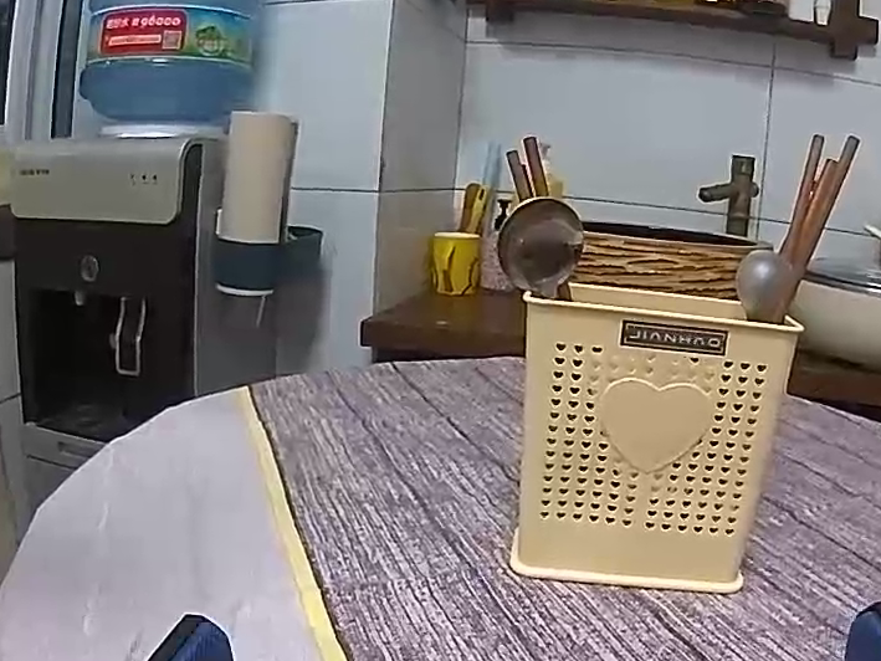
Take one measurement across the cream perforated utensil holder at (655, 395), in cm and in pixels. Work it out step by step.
Real size ≈ 13.0 cm
Edges: (523, 427), (769, 450)
Size in pixels = √((769 - 523)² + (450 - 427)²) = 247 px
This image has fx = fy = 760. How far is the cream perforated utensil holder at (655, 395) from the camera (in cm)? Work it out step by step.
Depth = focal length · real size / size in pixels = 760 · 13.0 / 247 = 40.0 cm
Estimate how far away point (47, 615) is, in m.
0.31
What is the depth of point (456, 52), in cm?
132.2
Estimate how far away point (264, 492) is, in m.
0.48
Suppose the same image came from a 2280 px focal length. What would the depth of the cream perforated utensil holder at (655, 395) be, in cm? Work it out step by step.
Depth = focal length · real size / size in pixels = 2280 · 13.0 / 247 = 120.0 cm
